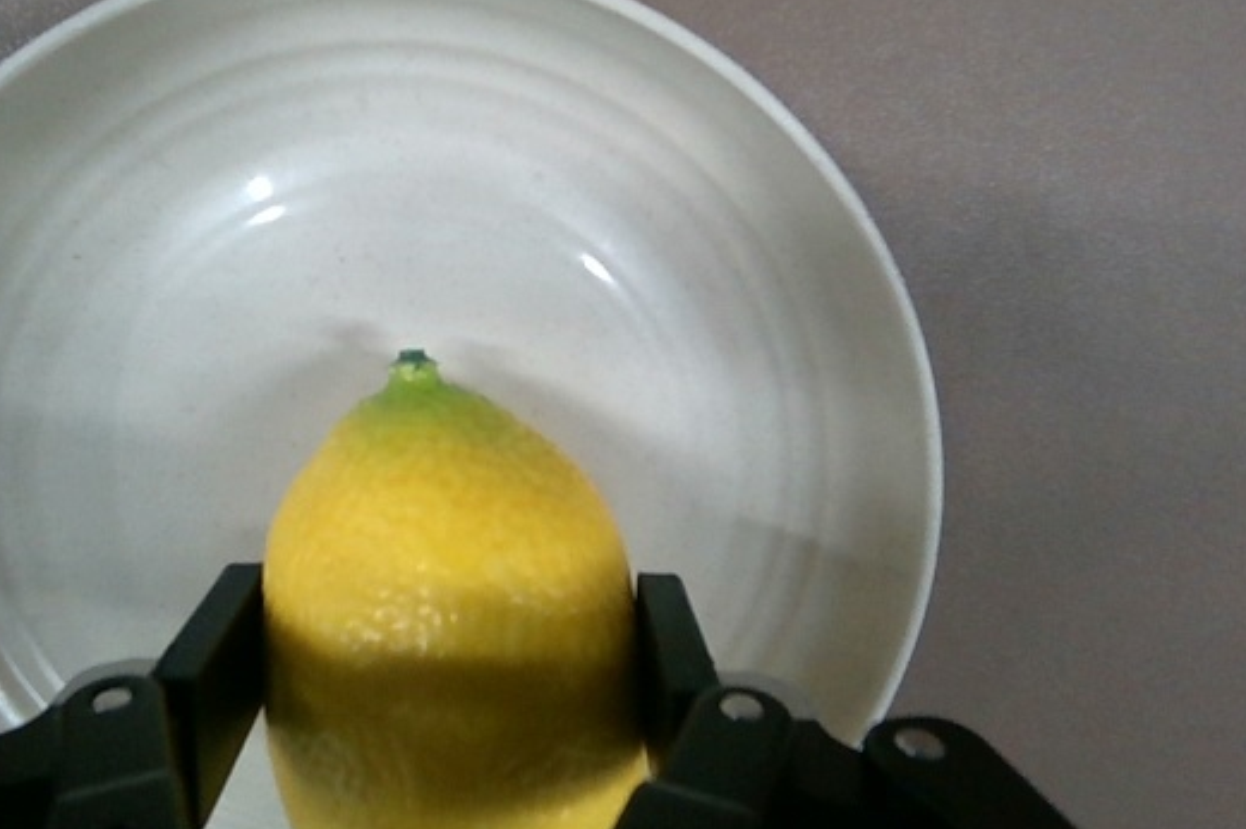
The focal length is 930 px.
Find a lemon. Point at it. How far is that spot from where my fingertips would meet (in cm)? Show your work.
Where the fingertips would meet: pixel (452, 639), depth: about 16.4 cm
Lemon: pixel (451, 614), depth: about 12.9 cm
Ahead = object depth - fingertip depth = 12.9 - 16.4 = -3.5 cm
Right of the fingertips: about 0.2 cm
Down from the fingertips: about -1.7 cm
Distance = sqrt(ahead^2 + right^2 + down^2) = sqrt((-3.5)^2 + 0.2^2 + (-1.7)^2) = 3.9 cm
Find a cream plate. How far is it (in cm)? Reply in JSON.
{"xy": [288, 164], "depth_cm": 16.4}
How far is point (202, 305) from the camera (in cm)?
16.9
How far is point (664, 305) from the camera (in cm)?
17.4
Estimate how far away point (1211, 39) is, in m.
0.180
